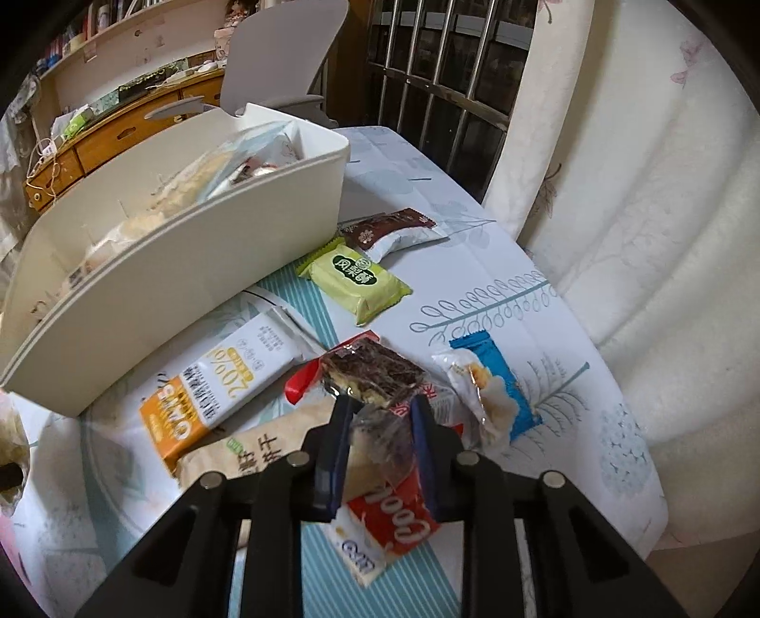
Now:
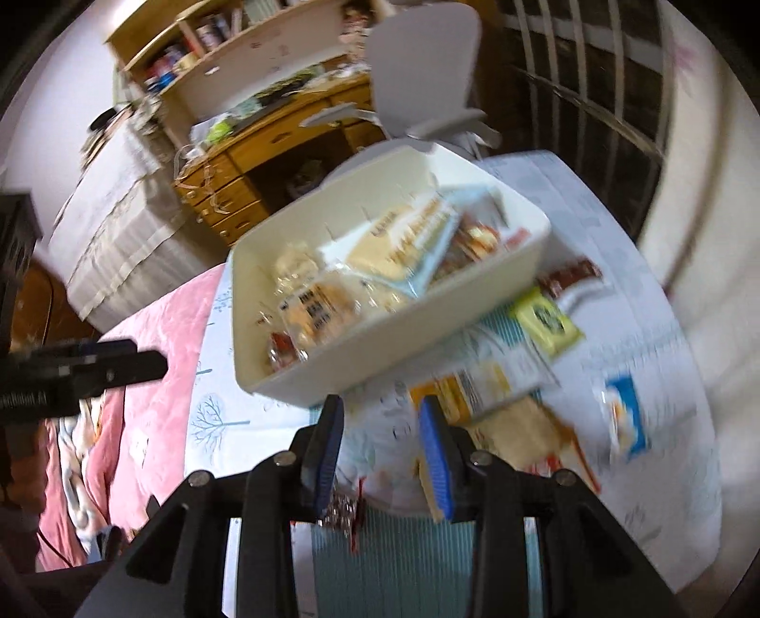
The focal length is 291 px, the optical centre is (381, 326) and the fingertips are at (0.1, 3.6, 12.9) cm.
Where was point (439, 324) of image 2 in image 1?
[197, 285]
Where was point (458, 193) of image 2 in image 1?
[248, 134]
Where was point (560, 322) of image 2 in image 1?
[370, 272]
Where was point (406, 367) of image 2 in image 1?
[170, 352]
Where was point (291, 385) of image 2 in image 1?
[37, 377]
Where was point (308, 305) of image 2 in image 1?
[74, 282]
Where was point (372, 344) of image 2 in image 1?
[104, 310]
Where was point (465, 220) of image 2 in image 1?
[250, 162]
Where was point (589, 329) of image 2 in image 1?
[417, 282]
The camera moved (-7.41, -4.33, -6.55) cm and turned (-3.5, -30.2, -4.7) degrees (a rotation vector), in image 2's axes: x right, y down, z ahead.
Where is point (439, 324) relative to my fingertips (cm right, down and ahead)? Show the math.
Same point in image 1: (197, 285)
Lens distortion: too large to triangulate
Estimated depth ≈ 26.2 cm
Right of the camera = (x - centre x) × depth / focal length = (439 - 381) × 26.2 / 291 = 5.2 cm
Down from the camera = (y - centre y) × depth / focal length = (324 - 326) × 26.2 / 291 = -0.2 cm
From the fingertips = (right, down, depth) - fingertips = (5.2, -0.2, 26.2) - (0.1, 3.6, 12.9) = (5.1, -3.8, 13.3) cm
Would closing now pinch that exact spot? no
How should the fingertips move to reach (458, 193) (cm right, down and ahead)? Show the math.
Same point in image 1: (248, 134)
Lens distortion: too large to triangulate
Estimated depth ≈ 28.2 cm
Right of the camera ≈ 8.3 cm
Down from the camera ≈ -14.3 cm
From the fingertips = (right, down, depth) - fingertips = (8.3, -14.3, 28.2) - (0.1, 3.6, 12.9) = (8.2, -17.9, 15.3) cm
Would closing now pinch that exact spot? no
